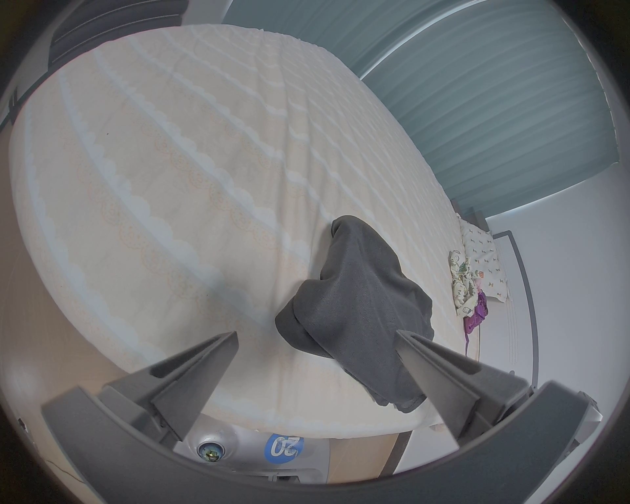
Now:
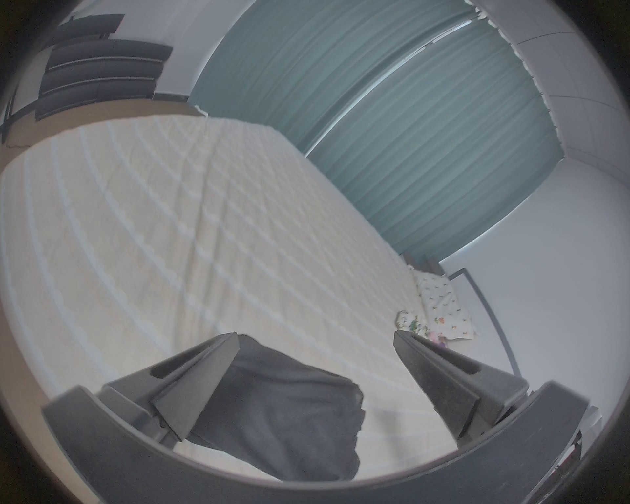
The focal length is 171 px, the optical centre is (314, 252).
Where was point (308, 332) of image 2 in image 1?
[393, 238]
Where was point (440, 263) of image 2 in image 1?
[486, 219]
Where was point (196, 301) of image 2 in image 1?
[297, 177]
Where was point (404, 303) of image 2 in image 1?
[454, 246]
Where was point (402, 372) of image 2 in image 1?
[451, 308]
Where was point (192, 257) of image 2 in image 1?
[287, 135]
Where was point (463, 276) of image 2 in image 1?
[507, 238]
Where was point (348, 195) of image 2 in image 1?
[402, 128]
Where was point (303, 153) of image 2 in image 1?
[355, 78]
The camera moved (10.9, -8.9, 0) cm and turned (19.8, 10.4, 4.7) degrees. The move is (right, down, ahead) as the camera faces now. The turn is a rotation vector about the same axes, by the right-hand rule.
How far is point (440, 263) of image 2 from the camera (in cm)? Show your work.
Match in image 1: (486, 219)
Lens distortion: too large to triangulate
Estimated depth: about 163.7 cm
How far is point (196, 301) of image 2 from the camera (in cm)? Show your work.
Match in image 1: (297, 177)
Lens distortion: too large to triangulate
Estimated depth: about 21.4 cm
